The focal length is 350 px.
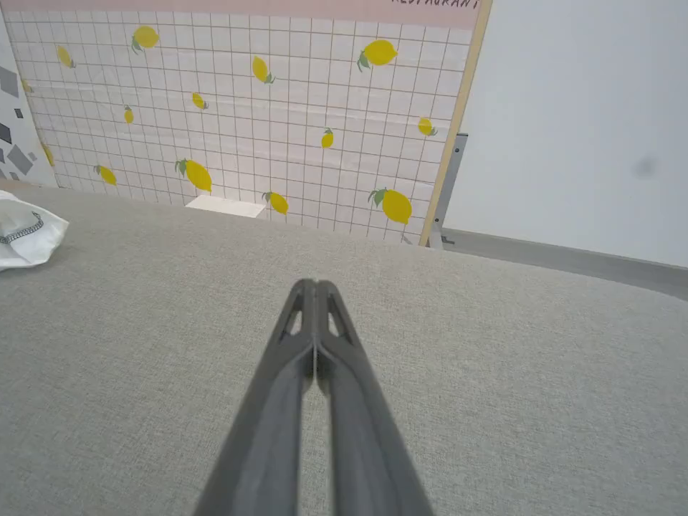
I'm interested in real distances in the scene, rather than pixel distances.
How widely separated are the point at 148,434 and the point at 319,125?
2.671 ft

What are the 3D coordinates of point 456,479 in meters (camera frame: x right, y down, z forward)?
(0.071, 0.140, 0.231)

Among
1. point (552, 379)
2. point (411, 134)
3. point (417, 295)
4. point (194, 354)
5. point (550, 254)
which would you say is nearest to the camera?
point (194, 354)

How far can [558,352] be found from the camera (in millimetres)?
341

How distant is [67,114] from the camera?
976 mm

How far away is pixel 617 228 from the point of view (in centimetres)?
109.5

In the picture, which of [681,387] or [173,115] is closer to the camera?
[681,387]

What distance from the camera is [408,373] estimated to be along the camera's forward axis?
0.292 m

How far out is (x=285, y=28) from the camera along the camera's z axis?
2.592 feet

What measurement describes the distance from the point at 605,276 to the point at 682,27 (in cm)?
67.3

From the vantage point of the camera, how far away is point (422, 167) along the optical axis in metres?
0.910

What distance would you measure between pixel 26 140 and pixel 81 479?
1347mm

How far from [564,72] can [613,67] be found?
103 mm

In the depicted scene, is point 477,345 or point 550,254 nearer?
point 477,345

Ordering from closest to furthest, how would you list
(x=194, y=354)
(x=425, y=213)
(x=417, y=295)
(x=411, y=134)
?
(x=194, y=354)
(x=417, y=295)
(x=411, y=134)
(x=425, y=213)

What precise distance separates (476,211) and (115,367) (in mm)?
1077

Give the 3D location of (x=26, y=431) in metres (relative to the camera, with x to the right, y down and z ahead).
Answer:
(-0.212, 0.117, 0.209)

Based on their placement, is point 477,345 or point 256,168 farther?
point 256,168

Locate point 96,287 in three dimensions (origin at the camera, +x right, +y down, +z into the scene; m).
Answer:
(-0.244, 0.029, 0.324)

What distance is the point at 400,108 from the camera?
2.776ft

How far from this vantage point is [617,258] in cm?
114.3

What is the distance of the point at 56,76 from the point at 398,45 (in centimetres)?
96.1

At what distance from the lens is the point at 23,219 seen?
32.7 centimetres
